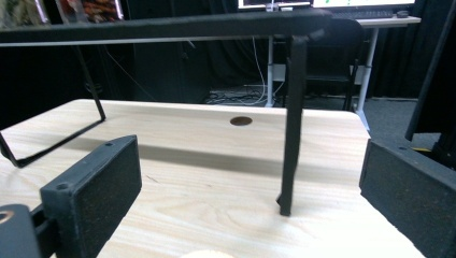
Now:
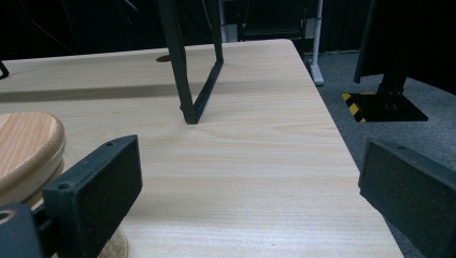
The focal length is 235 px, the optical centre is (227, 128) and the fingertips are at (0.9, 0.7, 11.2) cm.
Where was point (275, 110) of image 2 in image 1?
[363, 212]
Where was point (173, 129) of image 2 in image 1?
[268, 219]
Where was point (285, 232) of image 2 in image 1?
out of view
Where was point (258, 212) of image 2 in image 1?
out of view
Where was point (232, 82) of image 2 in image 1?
[311, 166]
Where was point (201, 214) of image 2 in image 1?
out of view
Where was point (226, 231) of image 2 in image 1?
out of view
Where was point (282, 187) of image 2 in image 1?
out of view
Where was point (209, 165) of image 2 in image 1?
out of view
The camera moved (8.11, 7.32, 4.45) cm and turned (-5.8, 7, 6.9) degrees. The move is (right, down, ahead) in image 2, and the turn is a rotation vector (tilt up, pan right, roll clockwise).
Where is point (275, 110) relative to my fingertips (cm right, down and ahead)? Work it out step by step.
In image 1: (363, 212)
Lens distortion: small
Without the rotation = (363, 212) rotated by (5.8, -7, -6.9) degrees = (331, 168)
Shift in y = 168 − 110 = 58 px
Pixels from centre = 168 − 128 = 40 px
Depth = (focal length × move down − pixels from centre × move ahead) / shift = (235 × 7.32 − 40 × 4.45) / 58 = (1720.2 − 178) / 58 = 1542.2 / 58 = 26.6 cm
Right of the camera = (x − centre x) × depth / focal length = (275 − 227) × 26.6 / 235 = 5.4 cm
Down from the camera = (y − centre y) × depth / focal length = (110 − 128) × 26.6 / 235 = -2.0 cm
Offset = (right, down, depth) − fingertips = (5.4, -2.0, 26.6) − (0.9, 0.7, 11.2) = (4.5, -2.7, 15.4) cm
Between the fingers? no
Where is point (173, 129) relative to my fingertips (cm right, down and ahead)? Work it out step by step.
In image 1: (268, 219)
Lens distortion: small
Without the rotation = (268, 219) rotated by (5.8, -7, -6.9) degrees = (247, 188)
Shift in x = 247 − 173 = 74 px
Pixels from centre = 247 − 227 = 20 px
Depth = (focal length × move right − pixels from centre × move ahead) / shift = (235 × 8.11 − 20 × 4.45) / 74 = (1905.85 − 89) / 74 = 1816.85 / 74 = 24.6 cm
Right of the camera = (x − centre x) × depth / focal length = (173 − 227) × 24.6 / 235 = -5.7 cm
Down from the camera = (y − centre y) × depth / focal length = (129 − 128) × 24.6 / 235 = 0.1 cm
Offset = (right, down, depth) − fingertips = (-5.7, 0.1, 24.6) − (0.9, 0.7, 11.2) = (-6.6, -0.6, 13.4) cm
Between the fingers? no
